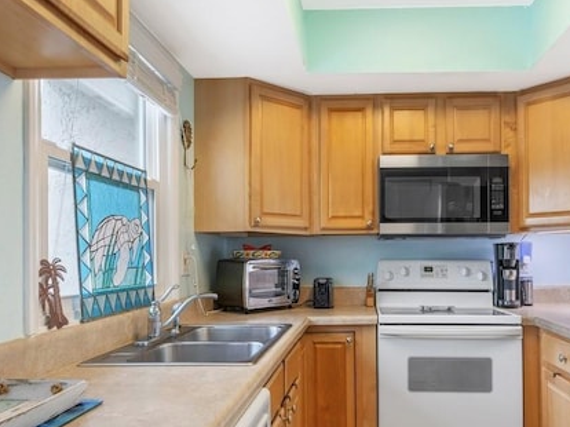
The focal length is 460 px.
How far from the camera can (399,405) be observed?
2.09 m

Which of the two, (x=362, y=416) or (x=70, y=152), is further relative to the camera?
(x=362, y=416)

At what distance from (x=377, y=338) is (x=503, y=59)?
1.53 m

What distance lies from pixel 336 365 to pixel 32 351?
1.38 meters

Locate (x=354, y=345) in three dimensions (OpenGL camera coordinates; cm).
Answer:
(35, -65, -222)

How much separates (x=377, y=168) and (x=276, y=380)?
4.75 feet

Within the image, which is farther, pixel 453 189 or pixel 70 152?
pixel 453 189

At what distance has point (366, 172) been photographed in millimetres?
2579

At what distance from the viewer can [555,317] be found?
6.38ft

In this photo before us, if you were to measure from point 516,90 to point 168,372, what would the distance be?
2294 millimetres

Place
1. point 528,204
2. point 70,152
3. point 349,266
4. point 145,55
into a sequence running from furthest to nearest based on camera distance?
point 349,266, point 528,204, point 145,55, point 70,152

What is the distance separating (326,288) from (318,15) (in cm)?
146

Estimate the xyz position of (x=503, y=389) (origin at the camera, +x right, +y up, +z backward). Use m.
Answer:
(1.03, -0.83, -2.00)

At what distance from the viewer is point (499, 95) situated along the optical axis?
8.18 feet

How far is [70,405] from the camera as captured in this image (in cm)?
94

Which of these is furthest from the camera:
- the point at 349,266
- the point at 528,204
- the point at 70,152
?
the point at 349,266

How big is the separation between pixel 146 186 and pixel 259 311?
0.86m

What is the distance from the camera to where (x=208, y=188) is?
8.29ft

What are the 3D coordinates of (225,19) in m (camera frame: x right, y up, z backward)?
(-0.23, 0.76, -1.94)

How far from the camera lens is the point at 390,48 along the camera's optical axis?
2.36m

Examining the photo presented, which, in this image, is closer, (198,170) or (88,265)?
(88,265)

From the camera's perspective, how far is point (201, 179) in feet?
8.33

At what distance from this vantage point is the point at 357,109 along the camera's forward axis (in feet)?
8.65
